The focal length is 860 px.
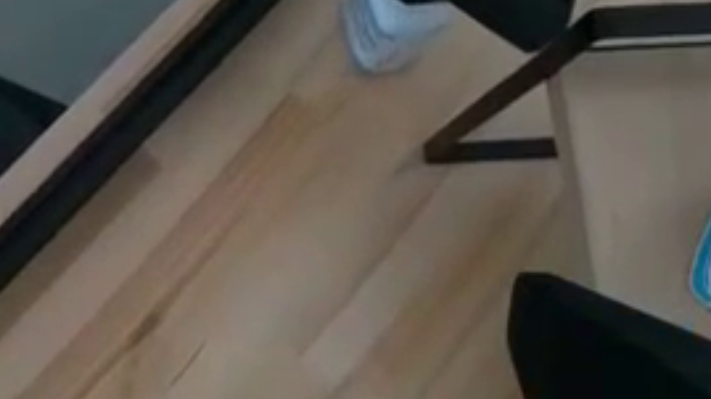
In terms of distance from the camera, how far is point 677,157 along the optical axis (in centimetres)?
32.5

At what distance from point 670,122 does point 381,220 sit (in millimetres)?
163

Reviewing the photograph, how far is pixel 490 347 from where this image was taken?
452 millimetres

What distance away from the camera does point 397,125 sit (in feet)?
1.53

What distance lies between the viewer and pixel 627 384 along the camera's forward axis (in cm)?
9.2

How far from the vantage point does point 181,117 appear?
1.442 ft

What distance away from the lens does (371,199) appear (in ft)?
1.49

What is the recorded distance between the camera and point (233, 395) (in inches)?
16.44

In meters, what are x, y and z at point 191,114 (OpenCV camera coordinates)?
(-0.086, -0.044, 0.441)

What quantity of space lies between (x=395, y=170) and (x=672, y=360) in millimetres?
374

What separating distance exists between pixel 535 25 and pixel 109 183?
23.1cm

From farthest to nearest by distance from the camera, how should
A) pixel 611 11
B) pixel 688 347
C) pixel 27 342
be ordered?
pixel 27 342 > pixel 611 11 > pixel 688 347

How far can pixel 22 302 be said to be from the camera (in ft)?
1.32

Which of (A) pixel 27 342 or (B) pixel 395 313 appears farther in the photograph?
(B) pixel 395 313

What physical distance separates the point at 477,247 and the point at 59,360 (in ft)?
0.72

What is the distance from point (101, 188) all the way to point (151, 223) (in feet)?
0.10

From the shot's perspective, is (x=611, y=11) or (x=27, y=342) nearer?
(x=611, y=11)

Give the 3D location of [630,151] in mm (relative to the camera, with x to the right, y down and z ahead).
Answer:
(93, -17, 321)

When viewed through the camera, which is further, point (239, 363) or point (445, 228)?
point (445, 228)

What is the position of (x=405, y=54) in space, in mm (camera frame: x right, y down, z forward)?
(24, -75, 449)

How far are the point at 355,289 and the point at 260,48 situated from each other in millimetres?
137

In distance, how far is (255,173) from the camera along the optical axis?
0.44 metres

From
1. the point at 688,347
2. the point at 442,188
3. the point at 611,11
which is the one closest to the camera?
the point at 688,347
